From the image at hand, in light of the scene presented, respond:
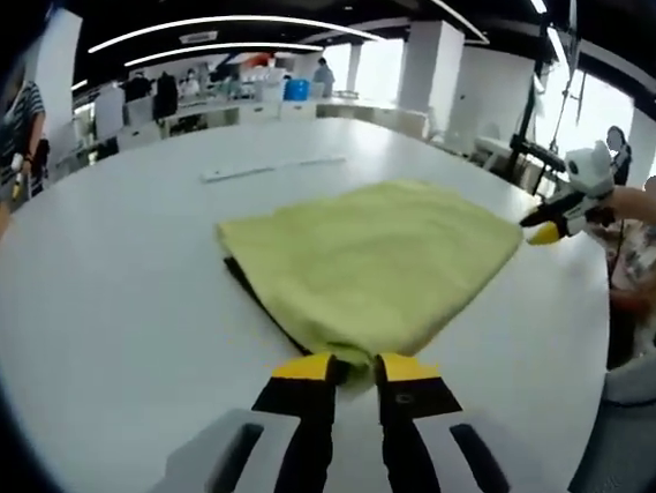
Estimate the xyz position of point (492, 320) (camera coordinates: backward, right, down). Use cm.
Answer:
(-17.4, 14.5, 6.6)

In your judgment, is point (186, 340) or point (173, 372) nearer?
point (173, 372)

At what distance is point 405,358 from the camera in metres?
0.10

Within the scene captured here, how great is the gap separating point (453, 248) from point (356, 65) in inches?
232.37

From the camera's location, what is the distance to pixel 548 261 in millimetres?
250

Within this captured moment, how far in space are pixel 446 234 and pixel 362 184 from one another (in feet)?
0.55

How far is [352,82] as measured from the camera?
4768 millimetres

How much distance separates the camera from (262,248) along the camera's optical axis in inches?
9.15

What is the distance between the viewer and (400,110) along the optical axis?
2.70m

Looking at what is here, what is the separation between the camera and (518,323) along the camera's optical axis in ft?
0.55

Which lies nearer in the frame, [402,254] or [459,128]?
[402,254]

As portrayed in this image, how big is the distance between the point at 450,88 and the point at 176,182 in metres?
4.47

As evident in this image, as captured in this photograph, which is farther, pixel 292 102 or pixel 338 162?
pixel 292 102

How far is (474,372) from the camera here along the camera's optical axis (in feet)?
0.44

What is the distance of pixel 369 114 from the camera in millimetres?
2604

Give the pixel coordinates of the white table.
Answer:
(113, 314)

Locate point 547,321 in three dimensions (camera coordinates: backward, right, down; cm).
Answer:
(-16.6, 22.1, 7.7)

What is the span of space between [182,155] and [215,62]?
574.4 cm
